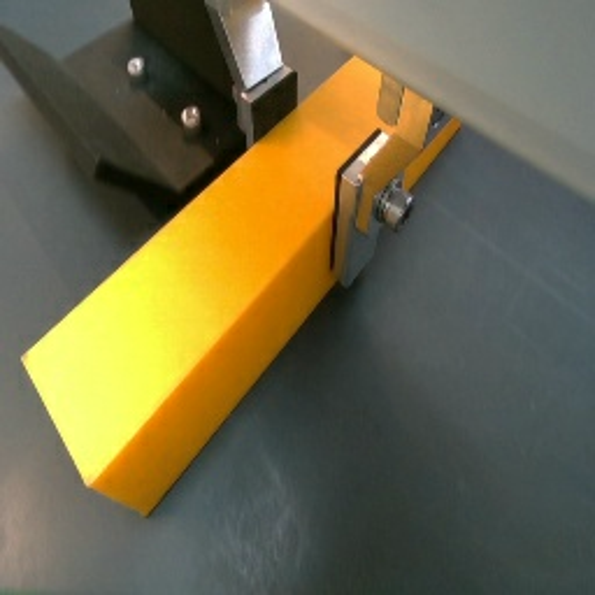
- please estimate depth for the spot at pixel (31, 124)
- 20.0 cm.
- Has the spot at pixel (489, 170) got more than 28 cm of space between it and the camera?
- No.
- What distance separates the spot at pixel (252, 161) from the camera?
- 12.6 cm.
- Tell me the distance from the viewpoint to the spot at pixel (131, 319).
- 10.0 cm.
